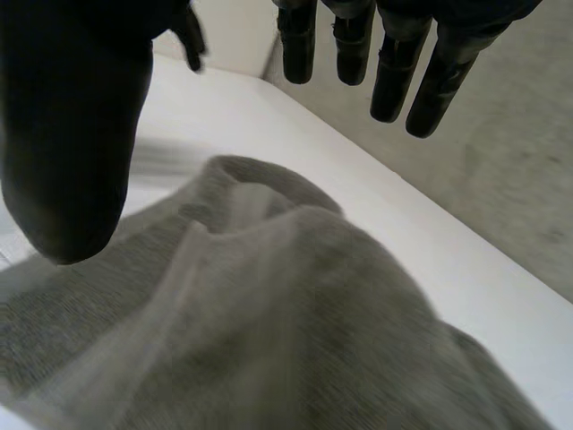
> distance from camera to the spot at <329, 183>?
About 55.7 cm.
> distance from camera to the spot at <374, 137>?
About 77.4 cm.
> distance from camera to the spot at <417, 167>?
About 71.2 cm.
